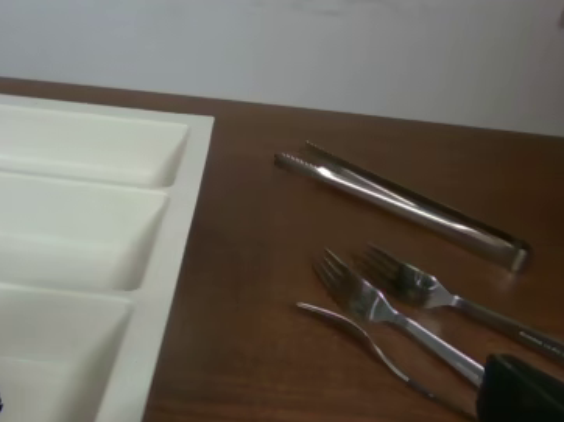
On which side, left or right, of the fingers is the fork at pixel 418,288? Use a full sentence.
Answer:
Relative to the gripper, the fork at pixel 418,288 is on the right.
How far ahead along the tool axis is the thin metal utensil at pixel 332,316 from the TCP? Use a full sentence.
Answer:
Projected onto the approach axis, the distance from the fingertips to the thin metal utensil at pixel 332,316 comes to 19.1cm.
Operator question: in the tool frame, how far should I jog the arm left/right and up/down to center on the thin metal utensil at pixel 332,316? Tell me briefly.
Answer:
Move 6.3cm right and 13.6cm down.
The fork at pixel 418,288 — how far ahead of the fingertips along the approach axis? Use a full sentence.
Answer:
The fork at pixel 418,288 lies ahead of the gripper tips, along the gripper axis, by 21.2cm.
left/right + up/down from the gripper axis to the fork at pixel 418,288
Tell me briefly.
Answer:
It's 12.4cm right and 12.9cm down in the gripper's frame.
